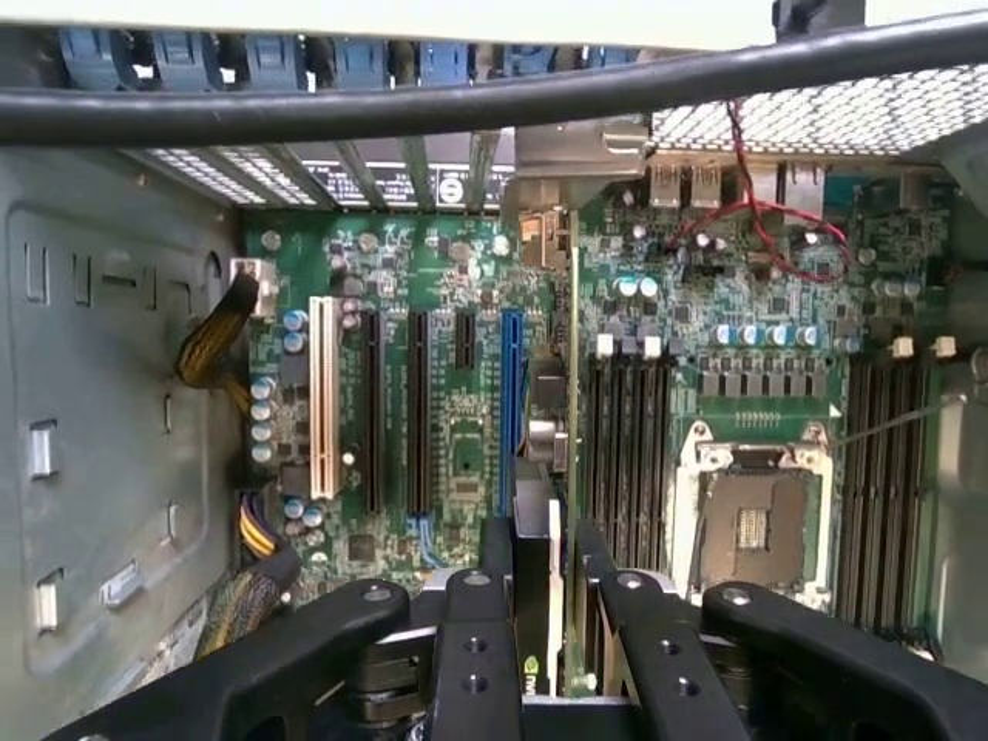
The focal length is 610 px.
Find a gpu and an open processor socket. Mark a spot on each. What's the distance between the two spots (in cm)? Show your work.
Gpu: pixel (534, 618), depth ~ 13.5 cm
Open processor socket: pixel (752, 525), depth ~ 28.6 cm
Difference across the image ~ 11.5 cm
Depth difference = 28.6 - 13.5 = 15.1 cm
Total distance = sqrt(difference across the image**2 + depth difference**2) = sqrt(11.5**2 + 15.1**2) = 19.0 cm
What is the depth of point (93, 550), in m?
0.169
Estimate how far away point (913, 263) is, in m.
0.284
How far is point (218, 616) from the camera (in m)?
0.196
